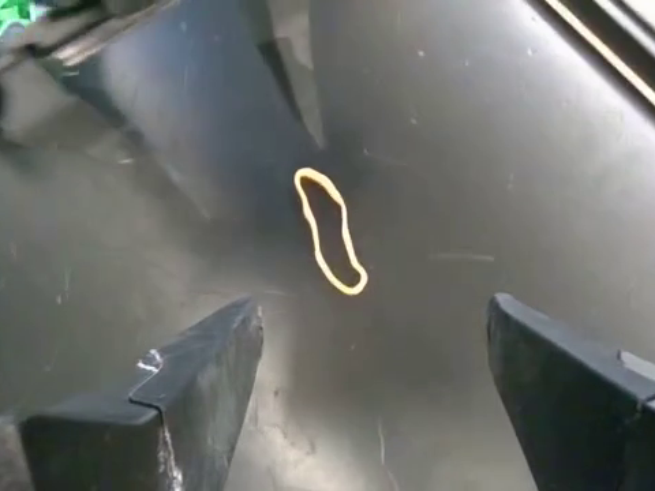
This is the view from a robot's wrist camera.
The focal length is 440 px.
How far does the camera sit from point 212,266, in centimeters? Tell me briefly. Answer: From the lens, point 212,266 is about 26.4 centimeters away.
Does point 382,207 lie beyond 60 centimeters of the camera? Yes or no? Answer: No.
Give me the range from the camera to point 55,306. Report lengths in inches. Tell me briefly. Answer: Relative to the camera, point 55,306 sits at a depth of 10.6 inches.
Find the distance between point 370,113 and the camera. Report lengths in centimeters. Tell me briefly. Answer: Point 370,113 sits 28.0 centimeters from the camera.
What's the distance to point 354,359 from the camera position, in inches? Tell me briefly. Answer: Point 354,359 sits 9.5 inches from the camera.
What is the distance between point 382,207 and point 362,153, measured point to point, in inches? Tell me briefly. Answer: The vector from point 382,207 to point 362,153 has a length of 1.5 inches.
